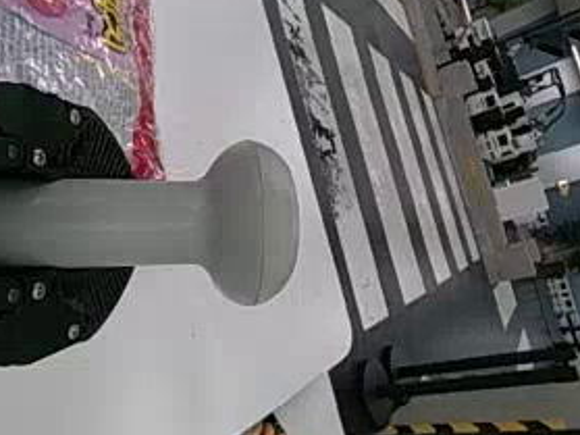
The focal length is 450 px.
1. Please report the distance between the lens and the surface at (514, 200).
8.041 m
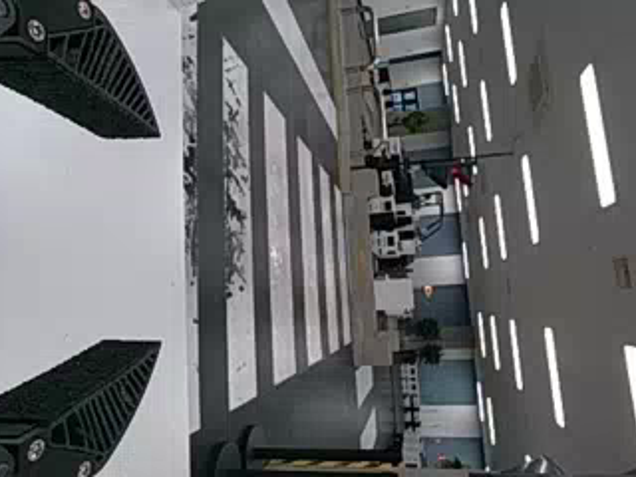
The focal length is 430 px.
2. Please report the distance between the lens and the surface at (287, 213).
3.724 m
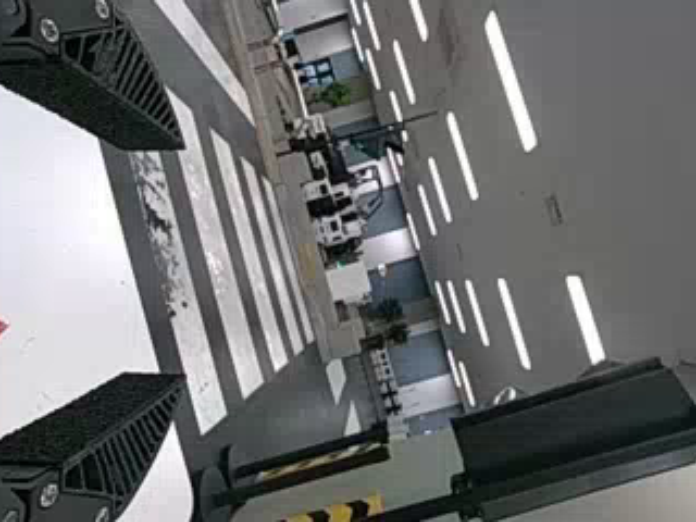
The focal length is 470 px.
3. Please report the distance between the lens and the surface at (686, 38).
2.111 m
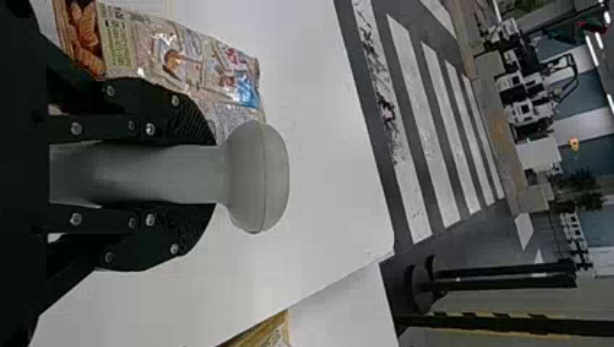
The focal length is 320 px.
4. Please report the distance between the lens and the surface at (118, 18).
0.248 m
